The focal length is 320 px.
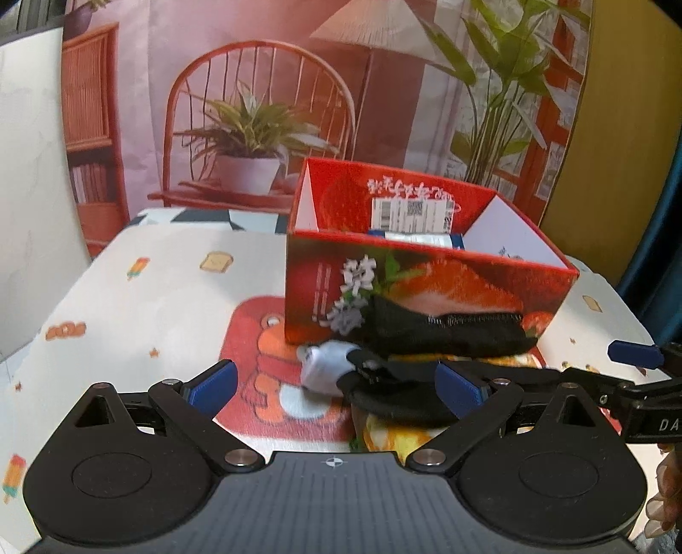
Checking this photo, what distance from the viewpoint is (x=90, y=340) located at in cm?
26.4

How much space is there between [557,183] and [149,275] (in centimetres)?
82.0

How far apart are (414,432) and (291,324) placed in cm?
15.7

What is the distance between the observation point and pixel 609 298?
45.9 cm

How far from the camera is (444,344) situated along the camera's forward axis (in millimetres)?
262

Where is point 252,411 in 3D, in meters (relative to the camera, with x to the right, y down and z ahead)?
(-0.068, 0.101, 0.244)

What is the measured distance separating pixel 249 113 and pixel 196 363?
0.478 meters

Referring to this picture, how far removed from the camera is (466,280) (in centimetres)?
25.9

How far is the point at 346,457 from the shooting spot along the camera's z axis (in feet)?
0.202

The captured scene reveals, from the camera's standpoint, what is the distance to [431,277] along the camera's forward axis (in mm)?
256

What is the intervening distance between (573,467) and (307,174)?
394mm

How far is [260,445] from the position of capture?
0.725 ft

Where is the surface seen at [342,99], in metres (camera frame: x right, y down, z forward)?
(0.013, -0.350, 0.515)

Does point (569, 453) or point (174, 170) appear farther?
point (174, 170)

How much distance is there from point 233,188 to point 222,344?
43.7 centimetres

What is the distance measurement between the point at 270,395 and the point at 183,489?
220 millimetres

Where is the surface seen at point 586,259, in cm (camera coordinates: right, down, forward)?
(65.8, -7.9, 64.8)

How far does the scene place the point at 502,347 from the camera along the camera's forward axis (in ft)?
0.892

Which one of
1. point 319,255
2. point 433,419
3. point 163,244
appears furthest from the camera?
point 163,244

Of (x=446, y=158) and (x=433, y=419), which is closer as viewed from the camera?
(x=433, y=419)

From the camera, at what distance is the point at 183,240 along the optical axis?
432 millimetres

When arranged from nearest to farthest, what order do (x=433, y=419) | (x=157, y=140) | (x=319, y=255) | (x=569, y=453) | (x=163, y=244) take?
1. (x=569, y=453)
2. (x=433, y=419)
3. (x=319, y=255)
4. (x=163, y=244)
5. (x=157, y=140)

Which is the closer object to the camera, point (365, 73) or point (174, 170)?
point (365, 73)
